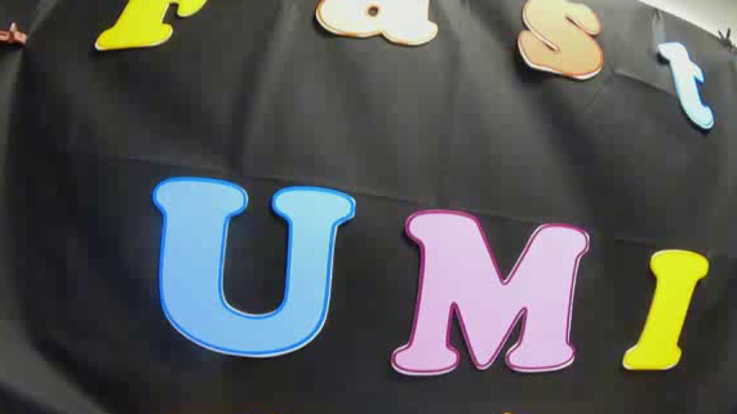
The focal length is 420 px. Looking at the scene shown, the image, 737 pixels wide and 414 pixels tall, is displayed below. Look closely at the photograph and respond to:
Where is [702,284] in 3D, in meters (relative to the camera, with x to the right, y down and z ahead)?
(0.730, 0.180, 0.685)

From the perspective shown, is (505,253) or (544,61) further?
(544,61)

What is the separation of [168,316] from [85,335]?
0.676 ft

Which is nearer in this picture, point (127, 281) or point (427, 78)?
point (127, 281)

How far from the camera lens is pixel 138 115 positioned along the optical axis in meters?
0.675

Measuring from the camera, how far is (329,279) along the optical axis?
0.657 m

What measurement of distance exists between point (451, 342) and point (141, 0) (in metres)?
1.028

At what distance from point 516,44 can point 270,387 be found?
2.925 ft

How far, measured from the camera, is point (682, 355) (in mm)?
669

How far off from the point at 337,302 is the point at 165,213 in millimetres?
335

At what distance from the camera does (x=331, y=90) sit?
0.716 m

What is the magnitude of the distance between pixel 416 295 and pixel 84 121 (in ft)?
2.409

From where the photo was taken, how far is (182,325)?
0.626 meters

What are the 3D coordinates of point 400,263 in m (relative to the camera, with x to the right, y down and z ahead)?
(0.051, 0.104, 0.671)

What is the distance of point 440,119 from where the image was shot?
2.378ft

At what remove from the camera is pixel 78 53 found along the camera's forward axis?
687 mm

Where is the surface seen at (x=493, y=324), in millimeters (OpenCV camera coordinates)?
(211, 226, 664)

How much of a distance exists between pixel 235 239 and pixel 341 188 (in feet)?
0.645

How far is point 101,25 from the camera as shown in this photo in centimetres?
70.3

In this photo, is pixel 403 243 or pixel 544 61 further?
pixel 544 61

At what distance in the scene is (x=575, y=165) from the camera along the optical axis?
0.722 metres
